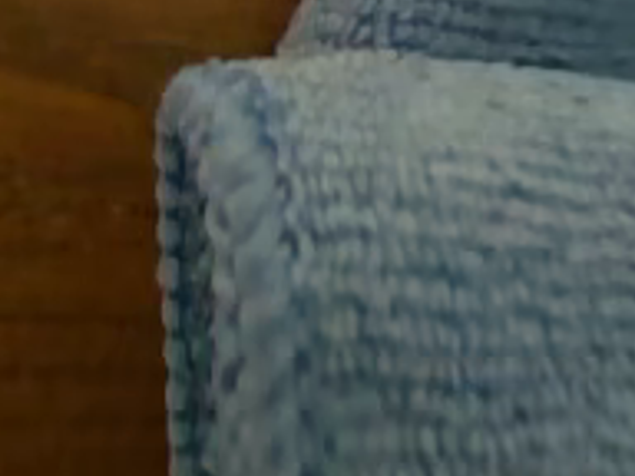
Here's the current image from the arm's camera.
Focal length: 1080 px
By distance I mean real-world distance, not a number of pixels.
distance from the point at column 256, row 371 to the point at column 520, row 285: 0.019 m.
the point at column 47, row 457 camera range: 0.087 m.
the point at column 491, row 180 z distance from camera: 0.076 m.
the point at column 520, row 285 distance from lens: 0.075 m.
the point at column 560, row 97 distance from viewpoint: 0.084 m.
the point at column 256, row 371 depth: 0.071 m.
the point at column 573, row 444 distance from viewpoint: 0.075 m.
